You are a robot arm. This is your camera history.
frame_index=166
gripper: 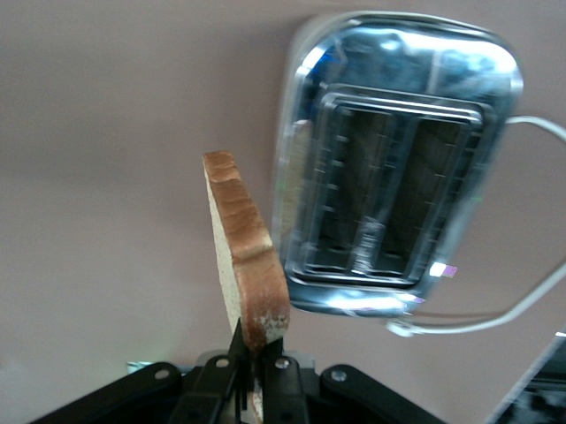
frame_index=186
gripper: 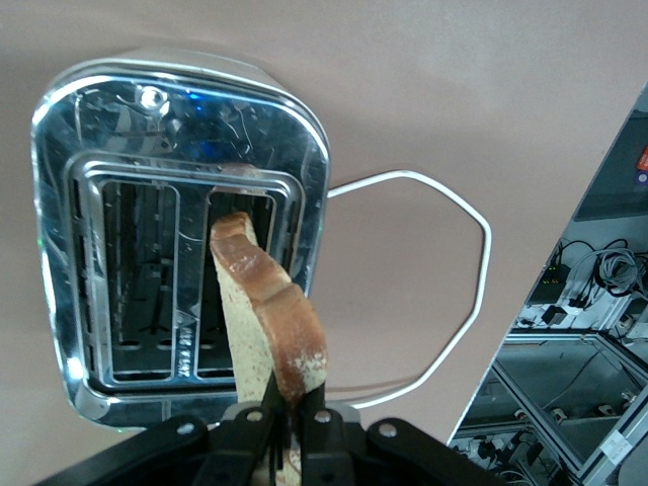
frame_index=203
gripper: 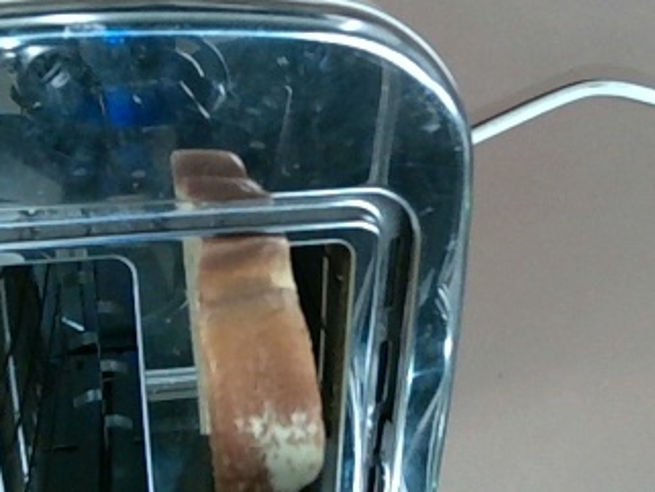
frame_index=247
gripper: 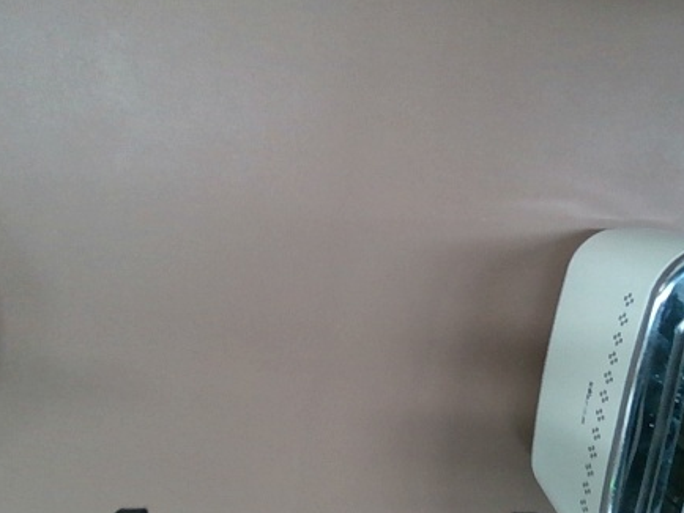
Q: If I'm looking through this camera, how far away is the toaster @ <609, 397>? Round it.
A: Depth: 38 cm.
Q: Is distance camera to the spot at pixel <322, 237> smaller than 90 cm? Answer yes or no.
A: yes
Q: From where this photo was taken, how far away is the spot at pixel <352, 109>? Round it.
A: Estimated at 52 cm.
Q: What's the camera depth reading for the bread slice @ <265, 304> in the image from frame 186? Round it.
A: Estimated at 14 cm.
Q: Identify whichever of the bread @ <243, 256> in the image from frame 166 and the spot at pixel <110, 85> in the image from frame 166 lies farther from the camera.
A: It would be the spot at pixel <110, 85> in the image from frame 166.
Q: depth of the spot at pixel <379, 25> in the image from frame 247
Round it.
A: The spot at pixel <379, 25> in the image from frame 247 sits about 51 cm away.
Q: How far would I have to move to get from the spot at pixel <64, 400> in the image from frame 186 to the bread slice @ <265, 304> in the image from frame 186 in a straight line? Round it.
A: Around 47 cm, point to point.
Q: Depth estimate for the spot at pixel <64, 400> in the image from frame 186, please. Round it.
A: 47 cm from the camera.
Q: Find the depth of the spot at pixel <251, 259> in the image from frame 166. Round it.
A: Approximately 14 cm.
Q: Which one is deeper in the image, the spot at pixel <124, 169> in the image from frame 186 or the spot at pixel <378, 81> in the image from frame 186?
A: That's the spot at pixel <378, 81> in the image from frame 186.
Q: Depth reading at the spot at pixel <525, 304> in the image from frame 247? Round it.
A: About 53 cm from the camera.
